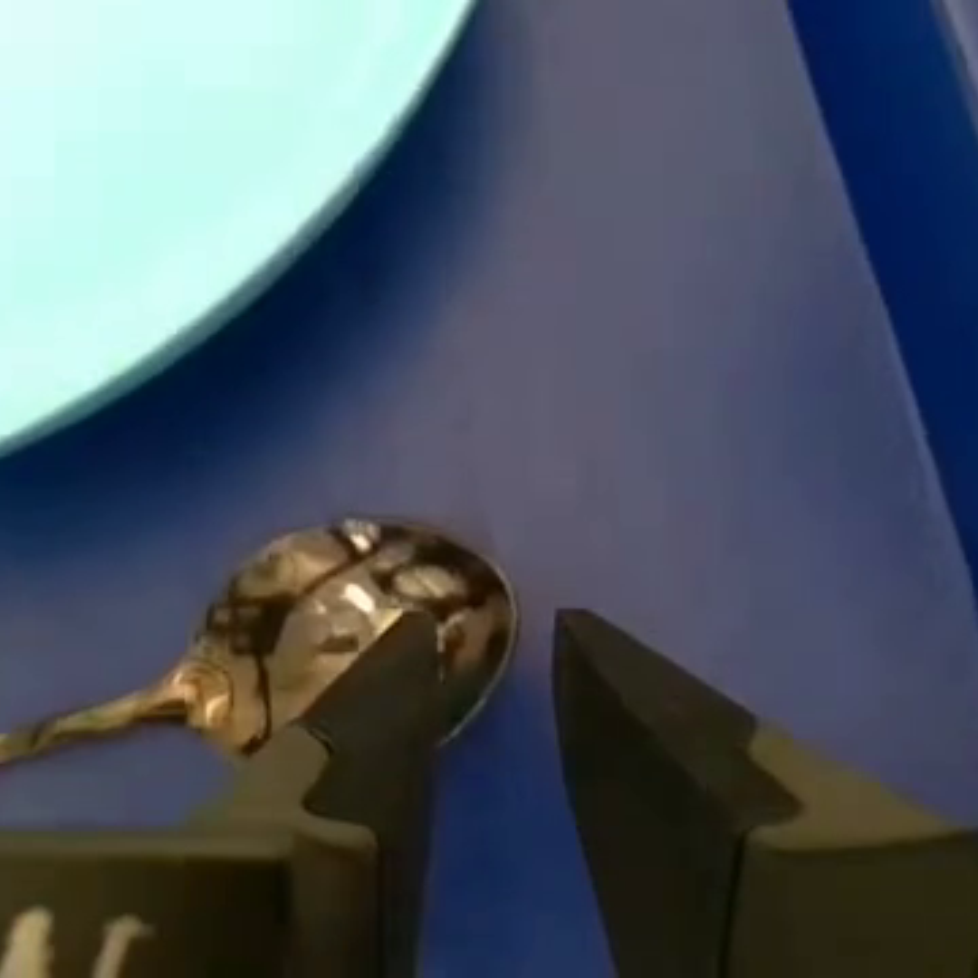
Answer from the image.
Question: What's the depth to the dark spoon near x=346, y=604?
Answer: 13.3 cm.

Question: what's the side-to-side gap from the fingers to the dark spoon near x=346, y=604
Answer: Left by 2.0 cm.

